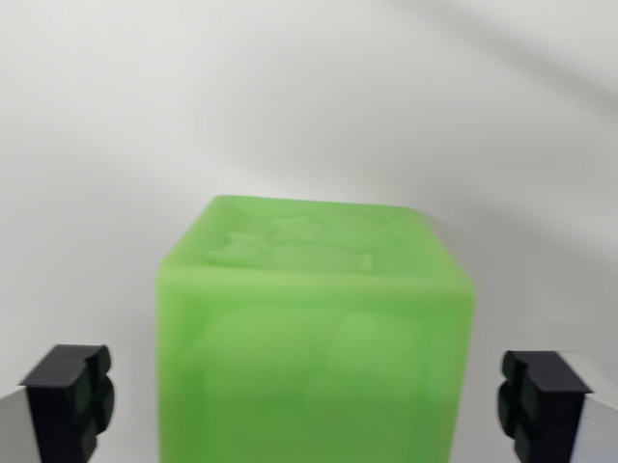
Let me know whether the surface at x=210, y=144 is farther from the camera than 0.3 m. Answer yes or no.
No.
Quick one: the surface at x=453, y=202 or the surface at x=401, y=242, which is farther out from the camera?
The surface at x=453, y=202.
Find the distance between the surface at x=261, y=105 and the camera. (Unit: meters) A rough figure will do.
Roughly 0.12 m.
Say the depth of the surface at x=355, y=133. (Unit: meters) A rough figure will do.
Roughly 0.12 m.
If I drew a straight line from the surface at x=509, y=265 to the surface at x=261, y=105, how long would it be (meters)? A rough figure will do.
Roughly 0.08 m.
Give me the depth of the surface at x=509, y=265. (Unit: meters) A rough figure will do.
Roughly 0.13 m.
